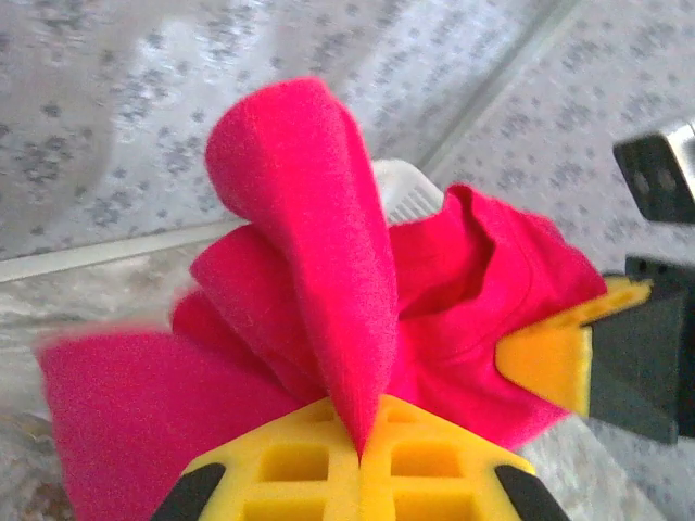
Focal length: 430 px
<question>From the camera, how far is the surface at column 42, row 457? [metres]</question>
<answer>Somewhere near 0.289 metres.</answer>
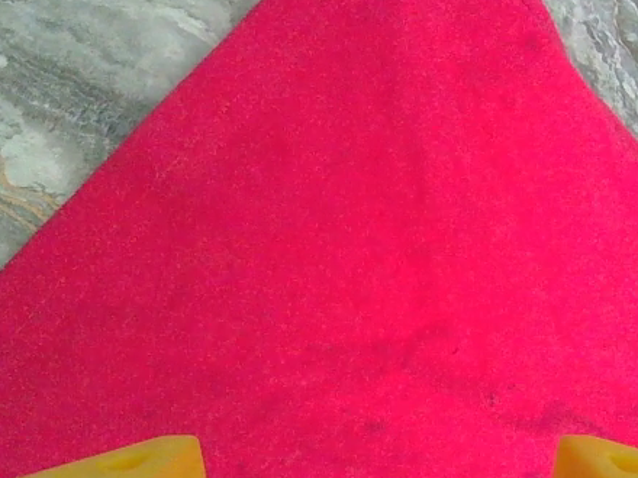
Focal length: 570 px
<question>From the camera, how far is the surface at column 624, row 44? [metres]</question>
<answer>Somewhere near 0.275 metres.</answer>
